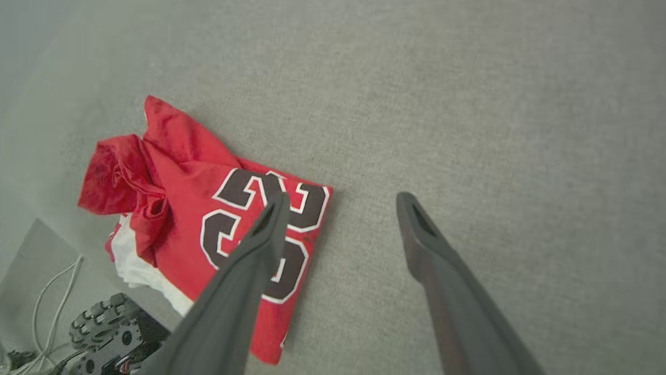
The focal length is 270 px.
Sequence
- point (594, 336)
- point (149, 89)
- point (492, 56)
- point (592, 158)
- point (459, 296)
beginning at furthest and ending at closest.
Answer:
point (149, 89)
point (492, 56)
point (592, 158)
point (594, 336)
point (459, 296)

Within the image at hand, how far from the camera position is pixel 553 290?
0.535 ft

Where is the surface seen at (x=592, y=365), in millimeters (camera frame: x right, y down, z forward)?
(154, 107, 150)

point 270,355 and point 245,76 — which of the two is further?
point 245,76

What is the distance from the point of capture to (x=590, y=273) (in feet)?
0.522

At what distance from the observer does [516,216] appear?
178 mm

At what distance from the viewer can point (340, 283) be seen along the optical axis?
0.203 m

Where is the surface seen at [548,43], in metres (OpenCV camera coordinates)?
(0.172, -0.115, 0.204)

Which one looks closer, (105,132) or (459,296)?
(459,296)

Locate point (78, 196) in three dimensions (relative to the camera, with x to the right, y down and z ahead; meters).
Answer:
(-0.311, 0.011, 0.324)

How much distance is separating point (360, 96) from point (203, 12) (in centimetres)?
26.0

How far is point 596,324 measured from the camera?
0.153 m

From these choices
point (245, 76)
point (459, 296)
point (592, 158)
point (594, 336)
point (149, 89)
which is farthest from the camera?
point (149, 89)

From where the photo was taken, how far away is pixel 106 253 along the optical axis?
11.46 inches

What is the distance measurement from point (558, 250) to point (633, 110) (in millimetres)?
116

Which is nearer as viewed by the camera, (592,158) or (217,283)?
(217,283)

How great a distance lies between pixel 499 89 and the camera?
0.202 metres

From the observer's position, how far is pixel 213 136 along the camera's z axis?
0.253 m

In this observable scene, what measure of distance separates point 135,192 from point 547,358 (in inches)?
13.04

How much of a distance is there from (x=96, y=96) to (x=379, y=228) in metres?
0.407

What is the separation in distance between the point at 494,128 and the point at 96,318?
719mm

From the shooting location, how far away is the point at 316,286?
20.8 centimetres

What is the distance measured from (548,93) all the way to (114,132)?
44.1 centimetres
